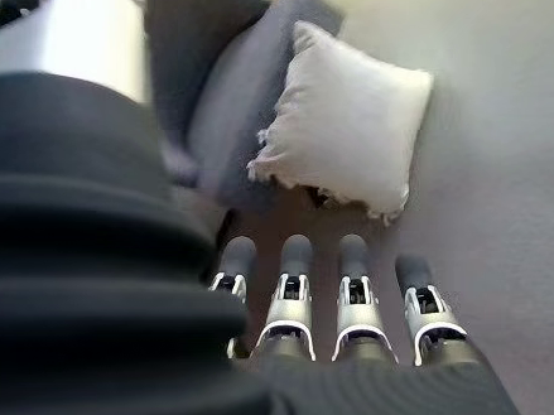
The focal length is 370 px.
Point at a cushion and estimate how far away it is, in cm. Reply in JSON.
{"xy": [341, 134], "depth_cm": 90.2}
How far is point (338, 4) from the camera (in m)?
1.65
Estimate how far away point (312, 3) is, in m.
0.96
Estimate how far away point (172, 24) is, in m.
1.31
